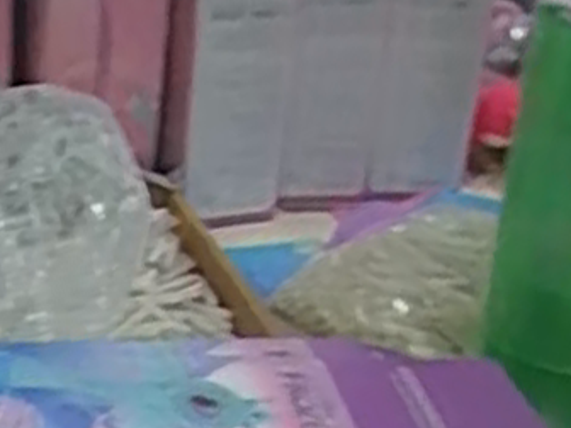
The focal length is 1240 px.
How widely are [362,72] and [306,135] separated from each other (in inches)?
3.57

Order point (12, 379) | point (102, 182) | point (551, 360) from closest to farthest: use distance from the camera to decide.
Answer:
point (12, 379)
point (551, 360)
point (102, 182)

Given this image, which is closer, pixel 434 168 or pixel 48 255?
pixel 48 255

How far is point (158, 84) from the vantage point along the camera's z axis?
1219 millimetres

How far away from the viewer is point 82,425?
0.627 metres

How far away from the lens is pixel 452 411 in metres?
0.701

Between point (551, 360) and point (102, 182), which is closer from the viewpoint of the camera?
point (551, 360)

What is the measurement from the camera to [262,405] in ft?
2.200

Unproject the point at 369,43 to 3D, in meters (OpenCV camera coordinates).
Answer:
(0.087, -0.179, 1.317)

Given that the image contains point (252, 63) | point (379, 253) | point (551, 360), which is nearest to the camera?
point (551, 360)

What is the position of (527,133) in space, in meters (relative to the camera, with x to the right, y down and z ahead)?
(0.153, -0.051, 0.806)

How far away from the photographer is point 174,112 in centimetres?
120.5

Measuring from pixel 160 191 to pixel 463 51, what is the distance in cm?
35.7

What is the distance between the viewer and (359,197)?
1.360 meters

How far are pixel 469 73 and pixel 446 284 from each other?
1.327ft

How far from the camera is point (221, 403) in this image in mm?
665

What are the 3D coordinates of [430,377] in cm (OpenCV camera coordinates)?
(8.6, 9.8, 74.4)

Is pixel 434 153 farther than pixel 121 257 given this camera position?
Yes

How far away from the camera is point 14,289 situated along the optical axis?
0.810 metres

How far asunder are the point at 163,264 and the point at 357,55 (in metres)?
0.347

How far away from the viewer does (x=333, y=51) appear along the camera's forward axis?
1.305m

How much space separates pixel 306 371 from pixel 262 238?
2.014ft

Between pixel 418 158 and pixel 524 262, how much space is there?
0.554m
